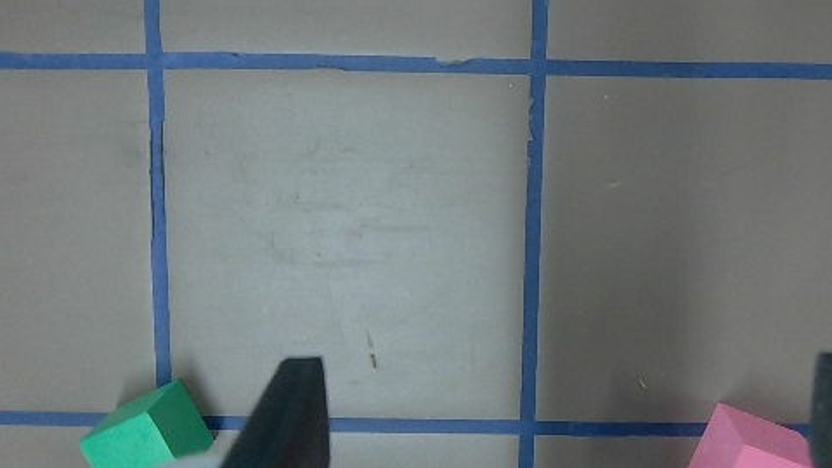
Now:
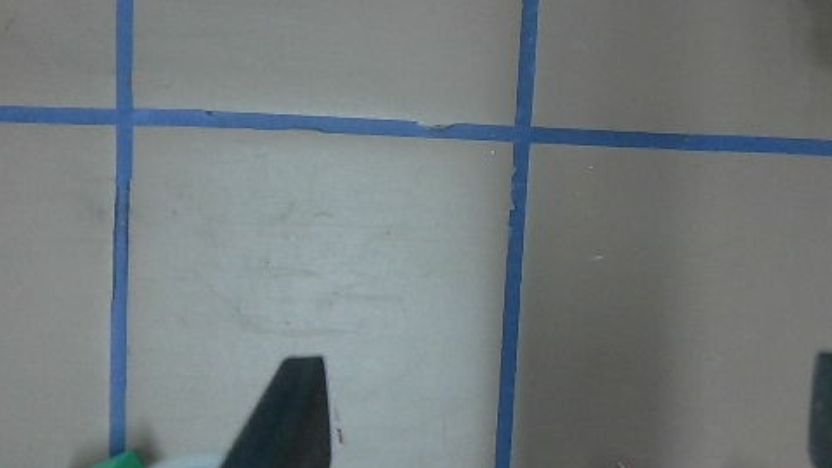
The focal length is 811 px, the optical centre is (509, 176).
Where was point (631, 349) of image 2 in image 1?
[649, 271]
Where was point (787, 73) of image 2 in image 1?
out of view
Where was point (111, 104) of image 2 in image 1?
[141, 49]
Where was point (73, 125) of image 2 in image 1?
[106, 71]
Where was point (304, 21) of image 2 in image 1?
out of view
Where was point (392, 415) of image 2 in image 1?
[421, 340]
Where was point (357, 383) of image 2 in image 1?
[387, 311]
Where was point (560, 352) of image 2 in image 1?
[580, 276]
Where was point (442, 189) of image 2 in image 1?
[463, 123]
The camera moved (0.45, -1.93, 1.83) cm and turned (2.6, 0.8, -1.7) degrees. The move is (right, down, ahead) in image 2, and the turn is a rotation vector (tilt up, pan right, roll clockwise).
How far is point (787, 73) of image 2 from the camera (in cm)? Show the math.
Match in image 1: out of view, so can't triangulate
Depth by eye ≈ 49.1 cm
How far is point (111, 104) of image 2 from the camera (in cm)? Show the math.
Match in image 1: (141, 49)
Lens distortion: small
Without the rotation = (141, 49) rotated by (-2.6, -0.8, 1.7) degrees = (133, 75)
Disparity in y = 75 - 104 = -29 px
Pixels from centre = 75 - 176 = -101 px
Depth = (focal length * move down - pixels from centre * move ahead) / disparity = (811 * (-1.93) - (-101) * 1.83) / (-29) = (-1565.23 - (-184.83)) / (-29) = -1380.4 / (-29) = 47.6 cm
